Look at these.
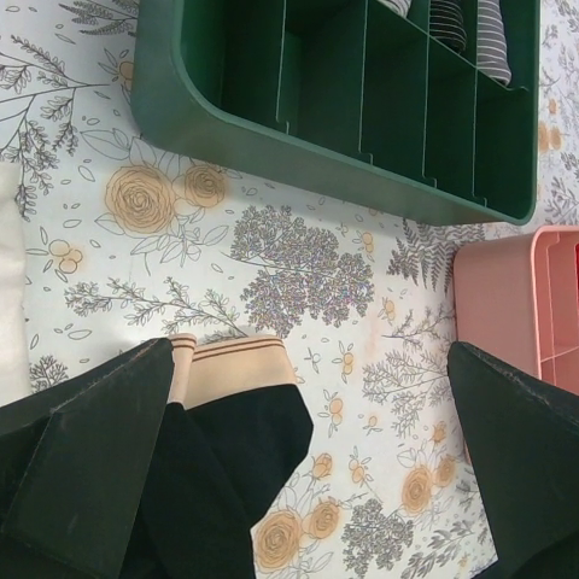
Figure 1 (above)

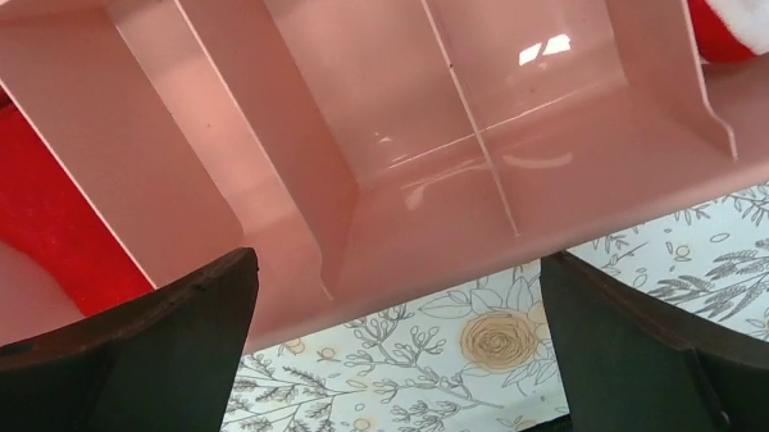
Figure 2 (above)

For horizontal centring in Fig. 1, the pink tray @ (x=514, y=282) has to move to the left.
